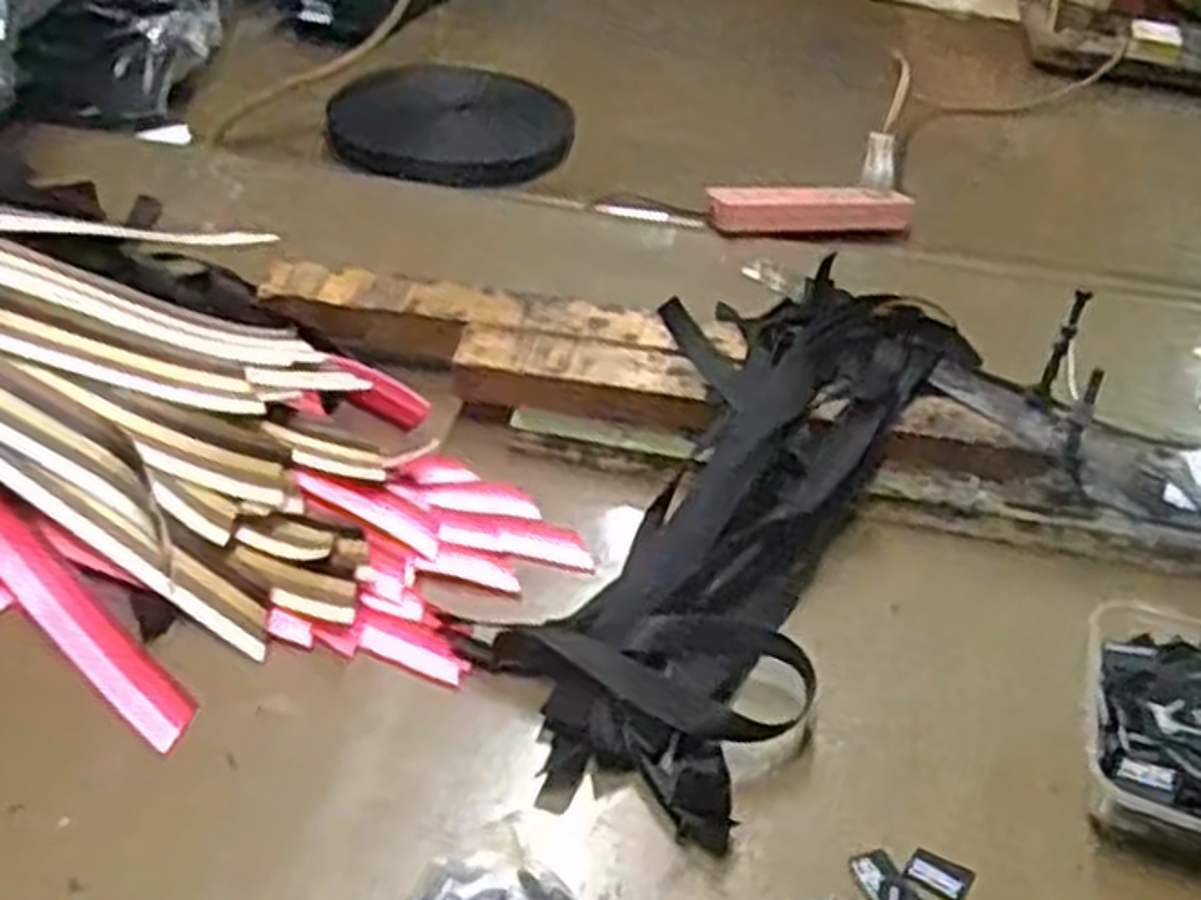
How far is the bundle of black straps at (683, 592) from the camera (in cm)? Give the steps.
Edge pixels: (853, 293), (550, 812)
Real size ≈ 28.1 cm
Size in pixels = √((853 − 550)² + (812 − 293)²) = 601 px
Focal length ≈ 1250 px
Distance = focal length × real size / size in pixels = 1250 × 28.1 / 601 = 58.4 cm
